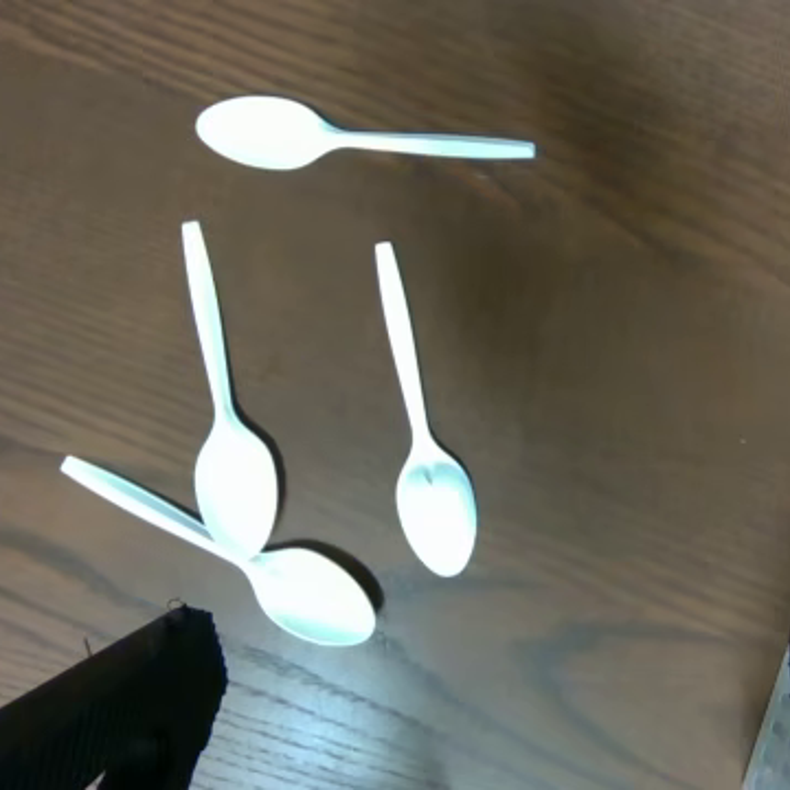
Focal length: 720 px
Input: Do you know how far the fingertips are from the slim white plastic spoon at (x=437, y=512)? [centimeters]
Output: About 25.7 cm.
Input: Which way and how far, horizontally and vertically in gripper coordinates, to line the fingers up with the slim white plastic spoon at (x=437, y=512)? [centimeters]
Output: Left by 3.1 cm; down by 13.3 cm.
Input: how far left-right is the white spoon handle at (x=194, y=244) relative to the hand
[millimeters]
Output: Left by 154 mm.
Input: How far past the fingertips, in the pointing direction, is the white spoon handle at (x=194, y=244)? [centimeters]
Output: About 28.2 cm.
